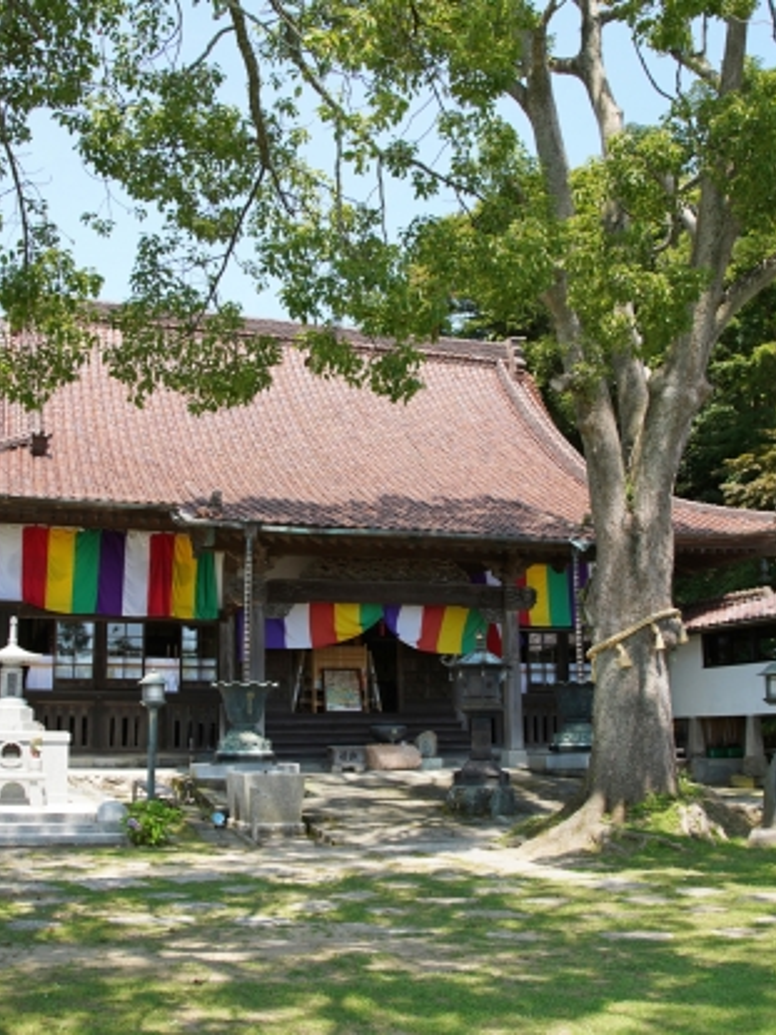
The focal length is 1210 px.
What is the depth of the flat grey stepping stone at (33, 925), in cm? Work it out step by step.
Edge pixels: (7, 923), (59, 923)
Physical span ≈ 28.0 cm
Span in pixels = 59 - 7 = 52 px
Distance = focal length · physical span / span in pixels = 1210 · 28.0 / 52 = 651.5 cm
